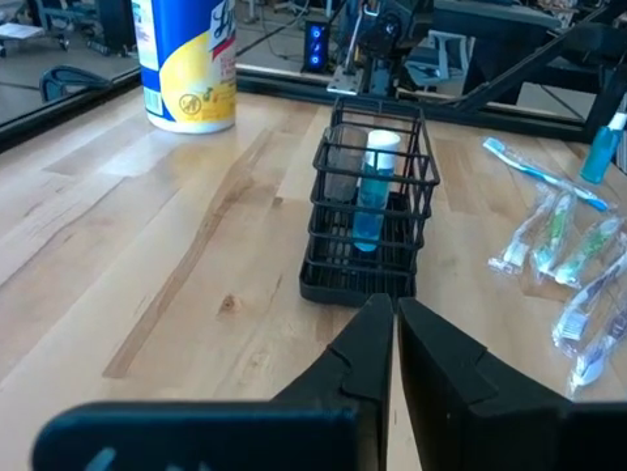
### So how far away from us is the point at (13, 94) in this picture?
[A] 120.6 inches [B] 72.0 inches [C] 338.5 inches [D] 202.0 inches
A

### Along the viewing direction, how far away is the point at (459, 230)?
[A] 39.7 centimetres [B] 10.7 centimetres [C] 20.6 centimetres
A

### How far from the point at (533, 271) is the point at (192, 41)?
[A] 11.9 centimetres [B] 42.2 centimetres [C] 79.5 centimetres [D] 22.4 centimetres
B

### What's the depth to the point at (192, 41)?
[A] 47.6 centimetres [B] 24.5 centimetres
A

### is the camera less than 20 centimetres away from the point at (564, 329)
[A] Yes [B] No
B

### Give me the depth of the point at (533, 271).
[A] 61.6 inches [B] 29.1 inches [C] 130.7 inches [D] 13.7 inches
D

